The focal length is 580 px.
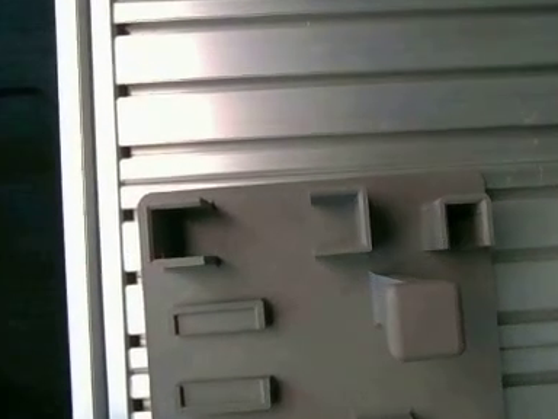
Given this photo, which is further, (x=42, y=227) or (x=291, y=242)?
(x=42, y=227)

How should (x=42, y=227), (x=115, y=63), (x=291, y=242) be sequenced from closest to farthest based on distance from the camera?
1. (x=291, y=242)
2. (x=115, y=63)
3. (x=42, y=227)

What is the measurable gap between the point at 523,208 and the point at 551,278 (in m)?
0.05

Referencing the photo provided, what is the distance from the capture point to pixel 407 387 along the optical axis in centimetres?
34.6

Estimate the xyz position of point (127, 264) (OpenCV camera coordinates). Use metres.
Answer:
(-0.095, 0.035, 0.371)

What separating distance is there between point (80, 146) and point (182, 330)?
0.438 ft

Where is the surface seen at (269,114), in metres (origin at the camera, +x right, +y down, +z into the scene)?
(-0.005, -0.060, 0.371)

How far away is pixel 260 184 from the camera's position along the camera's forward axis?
1.204ft

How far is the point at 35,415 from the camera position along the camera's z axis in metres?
1.21

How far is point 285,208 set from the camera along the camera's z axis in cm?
35.9

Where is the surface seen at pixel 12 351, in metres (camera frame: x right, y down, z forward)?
(-0.545, 0.292, 1.219)

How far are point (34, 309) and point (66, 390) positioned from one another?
0.589 feet

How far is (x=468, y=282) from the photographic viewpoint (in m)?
0.35

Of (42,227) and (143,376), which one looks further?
(42,227)

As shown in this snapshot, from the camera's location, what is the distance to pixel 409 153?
0.36m

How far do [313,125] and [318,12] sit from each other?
2.90 inches

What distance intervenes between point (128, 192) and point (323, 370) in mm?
165

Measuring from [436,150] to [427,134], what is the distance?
0.038 feet

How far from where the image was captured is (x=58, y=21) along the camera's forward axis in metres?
0.39

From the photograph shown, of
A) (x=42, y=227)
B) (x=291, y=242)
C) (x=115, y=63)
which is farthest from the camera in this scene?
(x=42, y=227)

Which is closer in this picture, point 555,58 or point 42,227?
point 555,58

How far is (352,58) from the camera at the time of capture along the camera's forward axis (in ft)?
1.21

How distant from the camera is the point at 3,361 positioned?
1219 mm
